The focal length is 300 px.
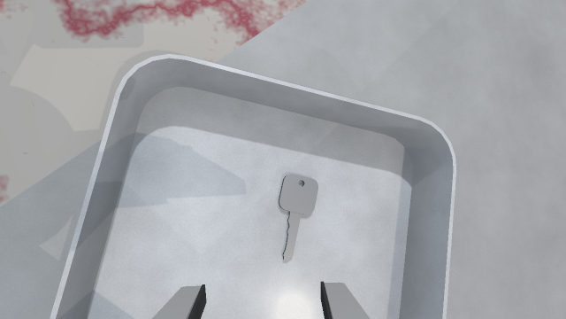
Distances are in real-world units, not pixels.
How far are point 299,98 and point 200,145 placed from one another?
0.217 ft

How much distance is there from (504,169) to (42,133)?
1.027ft

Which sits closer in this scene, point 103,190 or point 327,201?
point 103,190

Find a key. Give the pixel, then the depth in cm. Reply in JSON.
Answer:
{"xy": [296, 206], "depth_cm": 18.7}

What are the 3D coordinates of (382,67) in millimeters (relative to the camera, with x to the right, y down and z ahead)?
(73, -67, 222)

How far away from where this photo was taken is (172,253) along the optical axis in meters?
0.171

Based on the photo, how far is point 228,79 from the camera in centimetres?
16.5

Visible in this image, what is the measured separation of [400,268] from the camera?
199 millimetres

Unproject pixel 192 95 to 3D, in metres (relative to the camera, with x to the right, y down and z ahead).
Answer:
(-0.056, -0.040, 0.187)

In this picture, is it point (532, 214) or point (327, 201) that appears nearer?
point (327, 201)

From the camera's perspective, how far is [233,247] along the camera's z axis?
0.587 ft

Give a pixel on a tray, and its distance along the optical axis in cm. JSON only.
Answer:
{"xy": [225, 215], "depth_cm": 18.0}

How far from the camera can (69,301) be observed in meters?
0.134

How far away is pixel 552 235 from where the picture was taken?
0.232 metres

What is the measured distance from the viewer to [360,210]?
19.9 cm

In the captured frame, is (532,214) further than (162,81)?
Yes

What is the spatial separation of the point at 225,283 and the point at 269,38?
0.525 ft

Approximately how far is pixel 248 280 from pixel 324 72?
14.5 cm

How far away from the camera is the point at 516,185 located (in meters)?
0.232
